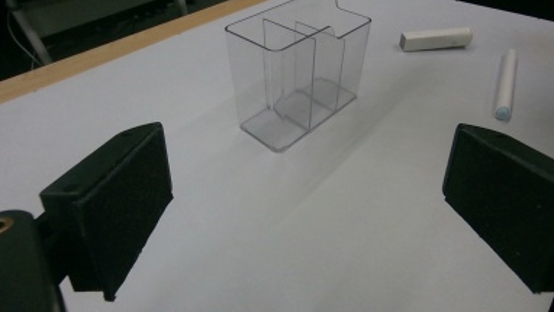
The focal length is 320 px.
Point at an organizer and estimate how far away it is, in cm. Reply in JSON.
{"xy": [296, 44], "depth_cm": 23.0}
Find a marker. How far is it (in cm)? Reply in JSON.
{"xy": [509, 58], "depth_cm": 38.2}
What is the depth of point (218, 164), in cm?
28.5
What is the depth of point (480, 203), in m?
0.076
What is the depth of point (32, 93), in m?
0.368
